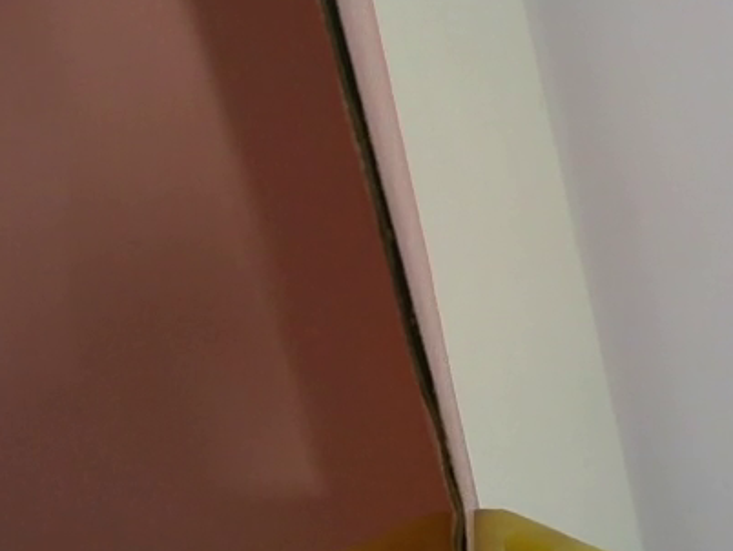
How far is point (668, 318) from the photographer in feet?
1.568

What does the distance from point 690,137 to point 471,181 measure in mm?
186

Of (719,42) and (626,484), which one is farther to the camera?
(626,484)

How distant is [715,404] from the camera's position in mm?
485

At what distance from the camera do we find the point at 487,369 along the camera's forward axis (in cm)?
32.7

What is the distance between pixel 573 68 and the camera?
44.4 centimetres

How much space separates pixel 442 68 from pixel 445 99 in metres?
0.014

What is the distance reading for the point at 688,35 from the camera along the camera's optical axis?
402 mm

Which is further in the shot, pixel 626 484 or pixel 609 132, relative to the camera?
pixel 626 484

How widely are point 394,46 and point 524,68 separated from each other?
148 mm

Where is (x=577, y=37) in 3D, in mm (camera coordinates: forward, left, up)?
(435, -133, 150)

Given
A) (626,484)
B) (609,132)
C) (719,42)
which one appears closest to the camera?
(719,42)

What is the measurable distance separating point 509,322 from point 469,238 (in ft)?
0.188

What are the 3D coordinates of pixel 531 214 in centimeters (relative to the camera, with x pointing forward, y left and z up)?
(39.2, -9.3, 3.4)

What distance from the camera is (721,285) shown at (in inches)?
17.73

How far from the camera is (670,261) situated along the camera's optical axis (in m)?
0.462

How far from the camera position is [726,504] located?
51.4cm
